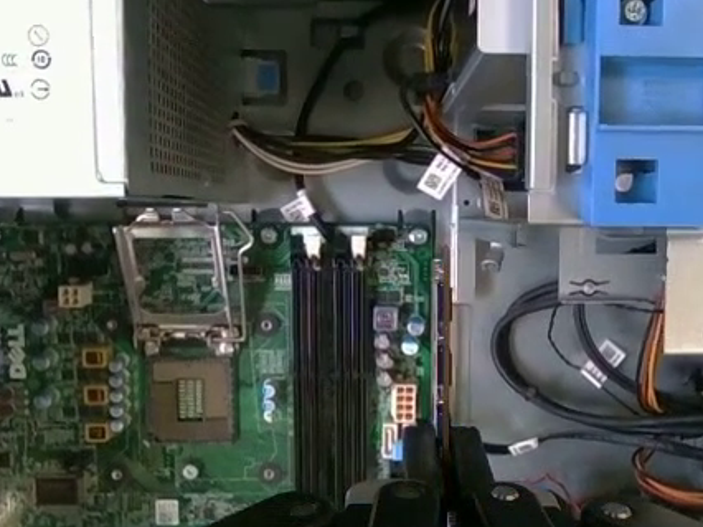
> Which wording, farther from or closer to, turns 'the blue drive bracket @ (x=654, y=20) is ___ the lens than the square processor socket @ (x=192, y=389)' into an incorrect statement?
farther from
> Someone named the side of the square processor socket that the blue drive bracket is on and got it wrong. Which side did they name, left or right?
left
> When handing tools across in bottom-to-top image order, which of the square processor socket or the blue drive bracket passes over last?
the blue drive bracket
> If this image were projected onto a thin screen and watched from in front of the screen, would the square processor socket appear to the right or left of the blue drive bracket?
left
